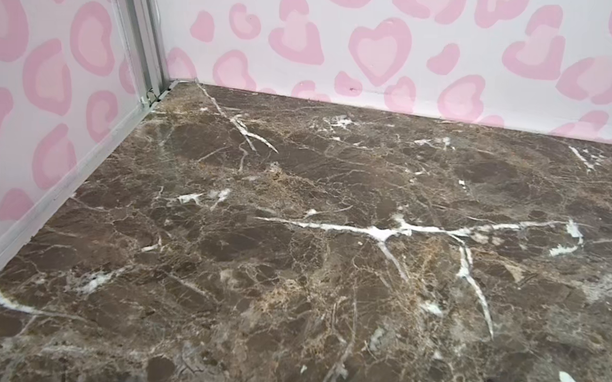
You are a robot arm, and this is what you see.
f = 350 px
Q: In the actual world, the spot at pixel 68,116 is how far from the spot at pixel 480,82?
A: about 47.1cm
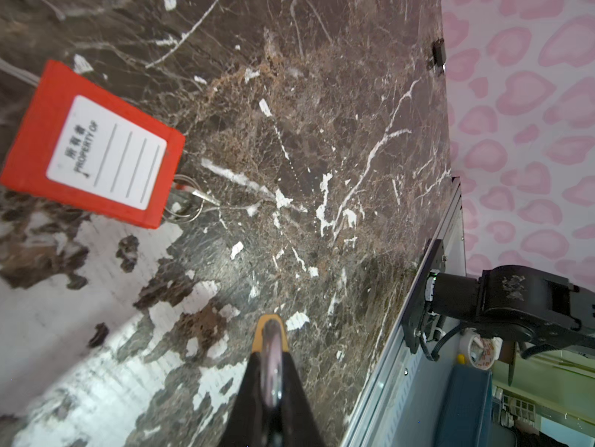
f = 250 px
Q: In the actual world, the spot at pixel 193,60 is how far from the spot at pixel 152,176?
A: about 6.8cm
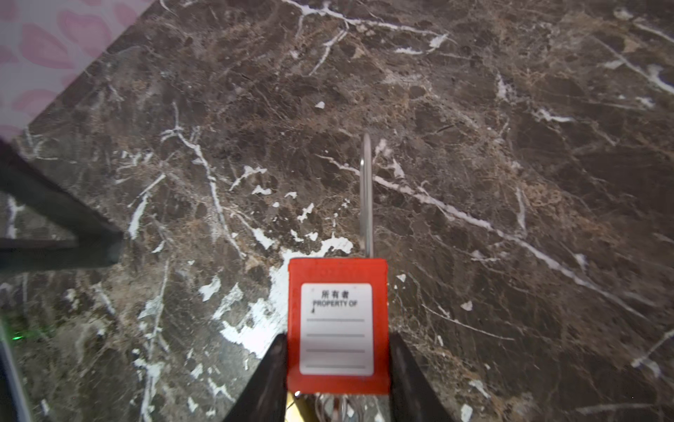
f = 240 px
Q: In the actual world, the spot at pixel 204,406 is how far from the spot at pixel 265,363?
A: about 19.2cm
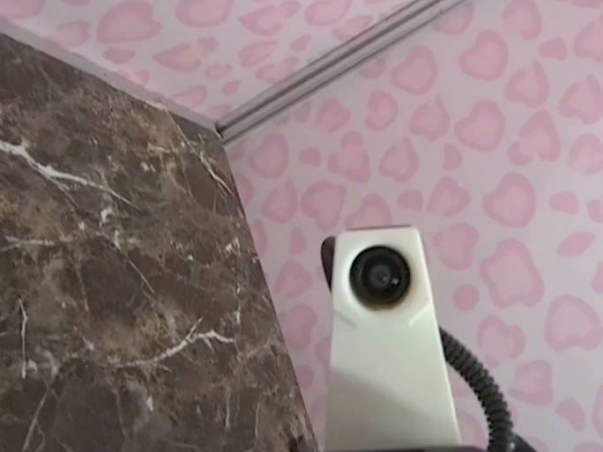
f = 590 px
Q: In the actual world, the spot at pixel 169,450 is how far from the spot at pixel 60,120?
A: about 31.0cm
